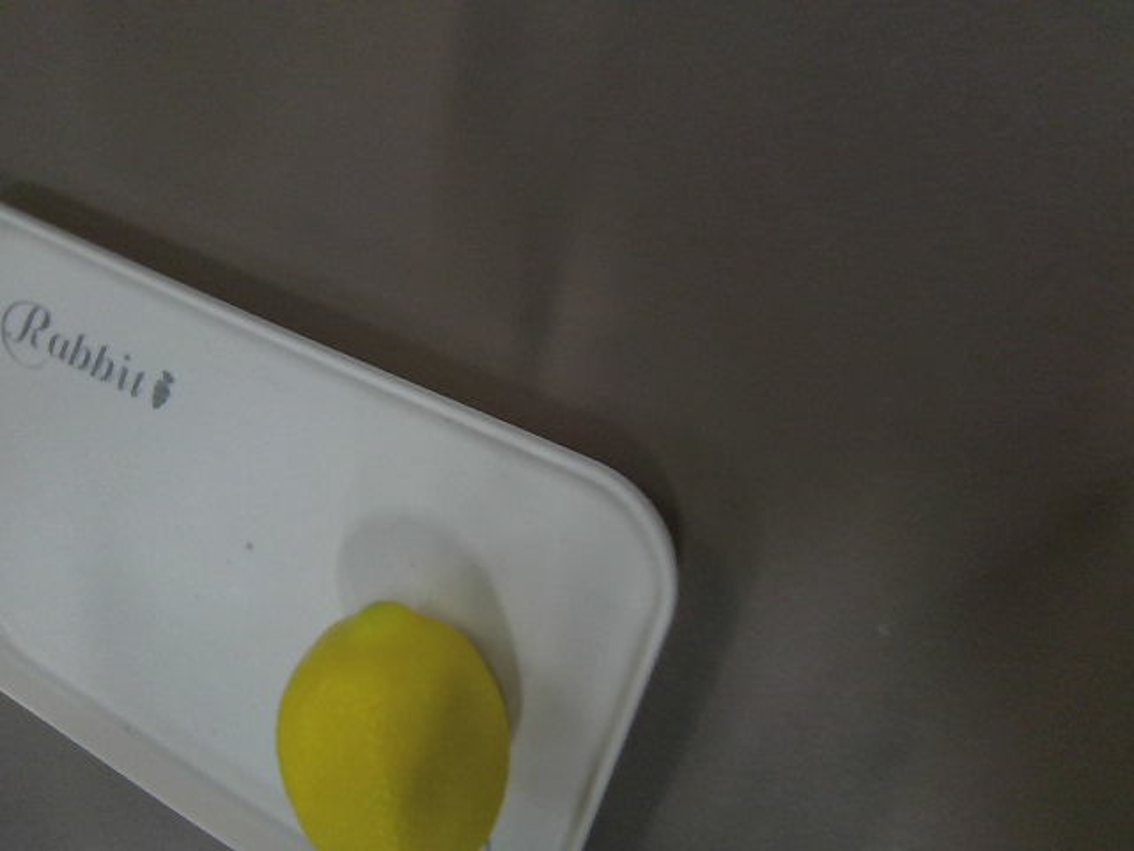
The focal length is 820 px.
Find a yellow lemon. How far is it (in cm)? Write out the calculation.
Pixel: (392, 727)
Opposite edges: (277, 726), (507, 726)
Size in the image = 507 - 277 = 230 px
True size ≈ 6.7 cm
Depth = focal length × true size / size in the image = 820 × 6.7 / 230 = 23.9 cm
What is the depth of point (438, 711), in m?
0.23
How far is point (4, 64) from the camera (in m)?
0.28
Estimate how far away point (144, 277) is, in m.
0.26
